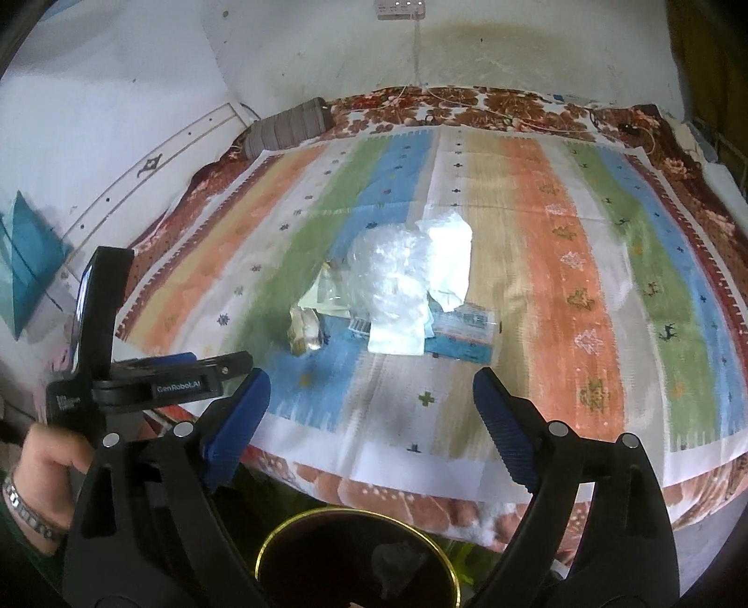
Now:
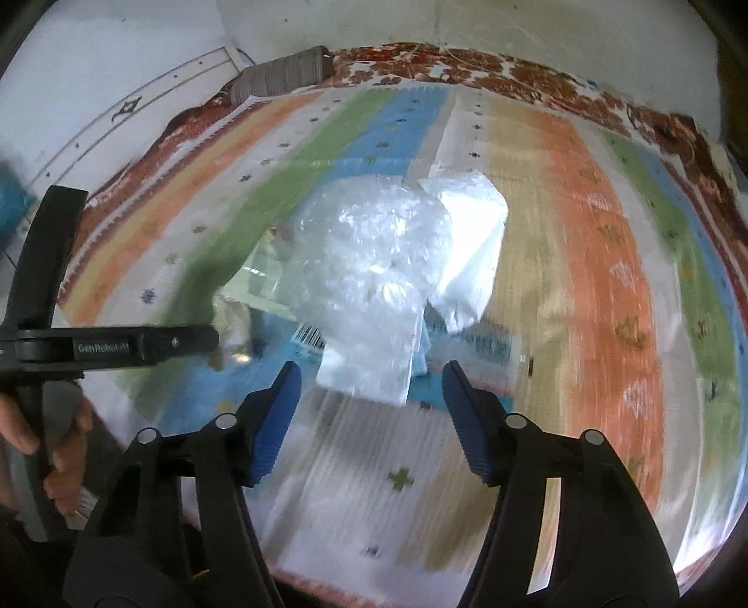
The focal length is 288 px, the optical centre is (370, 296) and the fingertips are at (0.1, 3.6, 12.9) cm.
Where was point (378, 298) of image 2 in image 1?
[400, 291]
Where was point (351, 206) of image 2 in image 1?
[381, 244]
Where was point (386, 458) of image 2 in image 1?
[415, 387]
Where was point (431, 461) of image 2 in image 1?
[444, 386]
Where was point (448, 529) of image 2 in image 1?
[460, 429]
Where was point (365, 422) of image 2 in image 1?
[400, 368]
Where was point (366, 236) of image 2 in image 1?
[391, 259]
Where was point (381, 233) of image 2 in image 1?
[398, 256]
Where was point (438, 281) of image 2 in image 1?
[431, 280]
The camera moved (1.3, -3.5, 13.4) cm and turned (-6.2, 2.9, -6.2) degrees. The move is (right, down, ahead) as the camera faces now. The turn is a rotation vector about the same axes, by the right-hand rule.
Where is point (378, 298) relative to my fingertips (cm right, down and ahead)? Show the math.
Match in image 1: (400, 291)
Lens distortion: small
With the camera's turn undone = (400, 291) rotated by (6.2, -2.9, 6.2) degrees = (388, 262)
Disparity in y = 262 - 298 = -36 px
Pixels from centre = 262 - 296 = -34 px
Depth = (focal length * move down - pixels from centre * move ahead) / disparity = (288 * (-3.5) - (-34) * 13.4) / (-36) = (-1008 - (-455.6)) / (-36) = -552.4 / (-36) = 15.3 cm
Right of the camera = (x - centre x) * depth / focal length = (378 - 370) * 15.3 / 288 = 0.4 cm
Down from the camera = (y - centre y) * depth / focal length = (298 - 296) * 15.3 / 288 = 0.1 cm
From the fingertips = (right, down, depth) - fingertips = (0.4, 0.1, 15.3) - (0.1, 3.6, 12.9) = (0.3, -3.5, 2.4) cm
Is that point where the fingertips would close? no
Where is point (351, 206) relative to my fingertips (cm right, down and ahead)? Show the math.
Match in image 1: (381, 244)
Lens distortion: small
With the camera's turn undone = (381, 244) rotated by (6.2, -2.9, 6.2) degrees = (374, 212)
Disparity in x = 374 - 351 = 23 px
Pixels from centre = 374 - 370 = 4 px
Depth = (focal length * move right - pixels from centre * move ahead) / disparity = (288 * 1.3 - 4 * 13.4) / 23 = (374.4 - 53.6) / 23 = 320.8 / 23 = 13.9 cm
Right of the camera: about -1.0 cm
Down from the camera: about -4.5 cm
From the fingertips = (right, down, depth) - fingertips = (-1.0, -4.5, 13.9) - (0.1, 3.6, 12.9) = (-1.1, -8.1, 1.0) cm
Is that point where the fingertips would close? no
